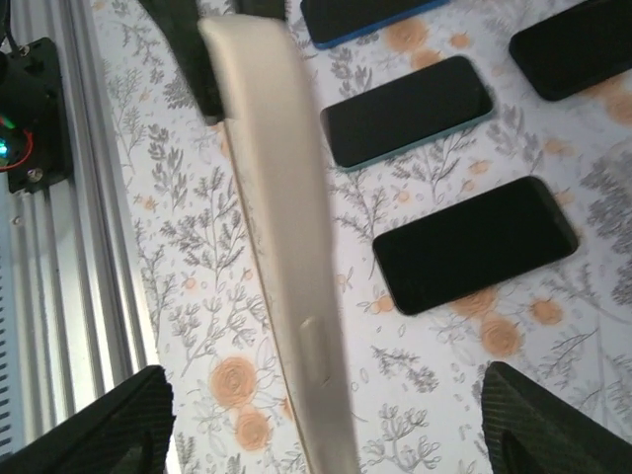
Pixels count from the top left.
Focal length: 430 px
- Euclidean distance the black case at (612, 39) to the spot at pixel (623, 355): 27 cm.
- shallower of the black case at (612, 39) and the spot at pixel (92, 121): The black case at (612, 39).
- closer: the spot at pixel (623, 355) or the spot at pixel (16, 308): The spot at pixel (623, 355).
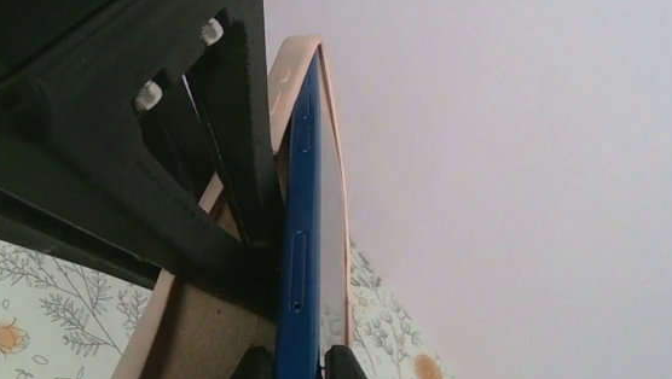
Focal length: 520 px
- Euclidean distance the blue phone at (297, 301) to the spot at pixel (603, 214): 42 cm.
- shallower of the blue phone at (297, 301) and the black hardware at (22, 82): The black hardware.
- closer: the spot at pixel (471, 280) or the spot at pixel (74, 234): The spot at pixel (74, 234).
